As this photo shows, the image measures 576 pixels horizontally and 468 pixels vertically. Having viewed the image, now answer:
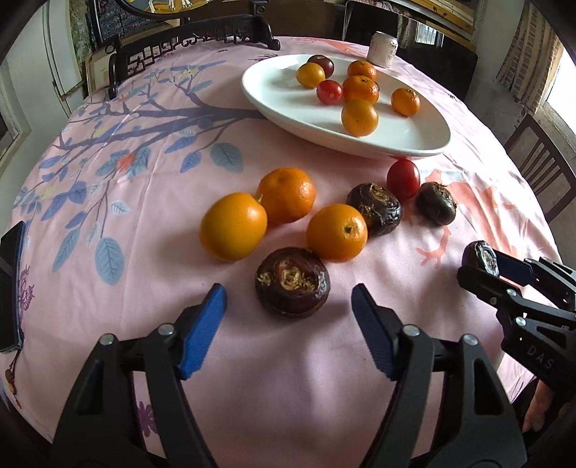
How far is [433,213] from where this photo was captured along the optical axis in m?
0.147

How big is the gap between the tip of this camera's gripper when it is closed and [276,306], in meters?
0.026

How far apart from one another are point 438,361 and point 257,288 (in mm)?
93

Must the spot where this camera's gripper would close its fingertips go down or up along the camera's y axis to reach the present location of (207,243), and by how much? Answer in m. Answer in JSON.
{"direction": "up", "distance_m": 0.027}

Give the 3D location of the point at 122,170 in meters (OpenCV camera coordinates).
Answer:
(-0.162, -0.057, 0.167)

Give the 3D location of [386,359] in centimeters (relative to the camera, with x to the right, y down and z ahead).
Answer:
(3.6, 4.8, 6.5)

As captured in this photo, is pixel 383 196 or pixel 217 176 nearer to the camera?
pixel 383 196

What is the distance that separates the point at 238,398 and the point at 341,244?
100mm

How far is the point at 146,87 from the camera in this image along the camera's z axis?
0.275m

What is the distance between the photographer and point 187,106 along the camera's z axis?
8.90 inches

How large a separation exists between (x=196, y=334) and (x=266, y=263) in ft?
0.178

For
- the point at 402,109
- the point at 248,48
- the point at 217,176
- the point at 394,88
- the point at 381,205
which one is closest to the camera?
the point at 381,205

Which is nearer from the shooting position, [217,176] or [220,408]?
[220,408]

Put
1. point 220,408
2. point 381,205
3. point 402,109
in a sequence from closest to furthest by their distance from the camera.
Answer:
point 220,408 → point 381,205 → point 402,109

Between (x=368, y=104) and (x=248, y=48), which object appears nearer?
(x=368, y=104)

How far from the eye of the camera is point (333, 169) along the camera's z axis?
0.590ft

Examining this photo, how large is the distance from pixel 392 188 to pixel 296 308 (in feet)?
0.398

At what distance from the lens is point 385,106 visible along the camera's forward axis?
248mm

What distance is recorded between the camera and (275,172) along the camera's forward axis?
13.7cm

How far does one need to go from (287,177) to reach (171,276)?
0.095 meters

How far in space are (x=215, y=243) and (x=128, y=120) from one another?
0.865 feet

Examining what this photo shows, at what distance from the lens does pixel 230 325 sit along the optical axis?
113 millimetres

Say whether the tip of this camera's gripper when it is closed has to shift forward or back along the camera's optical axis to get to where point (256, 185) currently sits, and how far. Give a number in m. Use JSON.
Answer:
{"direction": "forward", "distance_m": 0.034}

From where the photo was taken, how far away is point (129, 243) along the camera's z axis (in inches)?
5.14

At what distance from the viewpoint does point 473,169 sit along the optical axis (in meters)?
0.210

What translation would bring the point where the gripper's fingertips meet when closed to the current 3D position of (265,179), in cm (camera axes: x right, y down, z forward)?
(-1.4, -6.5, 0.6)

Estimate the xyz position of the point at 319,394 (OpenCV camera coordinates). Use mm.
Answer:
(17, 89, 94)
